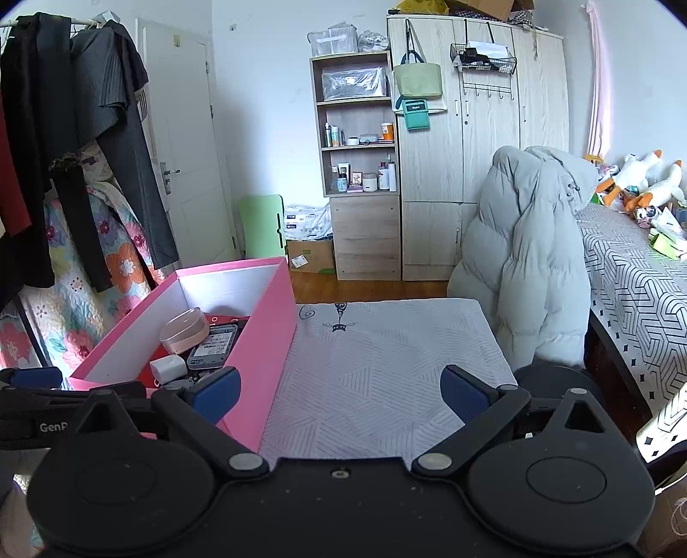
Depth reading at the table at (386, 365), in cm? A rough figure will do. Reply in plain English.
The distance between the lens and the table at (386, 365) is 39 cm.
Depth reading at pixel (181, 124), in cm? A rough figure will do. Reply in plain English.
The distance between the lens and pixel (181, 124) is 163 cm.
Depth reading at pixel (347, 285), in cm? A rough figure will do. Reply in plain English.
The distance between the lens and pixel (347, 285) is 218 cm.
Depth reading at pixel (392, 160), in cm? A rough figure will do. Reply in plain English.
The distance between the lens and pixel (392, 160) is 193 cm.
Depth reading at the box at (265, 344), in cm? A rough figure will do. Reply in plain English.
The distance between the lens and the box at (265, 344) is 35 cm.
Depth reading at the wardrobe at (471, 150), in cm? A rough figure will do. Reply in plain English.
The distance between the lens and the wardrobe at (471, 150) is 164 cm.
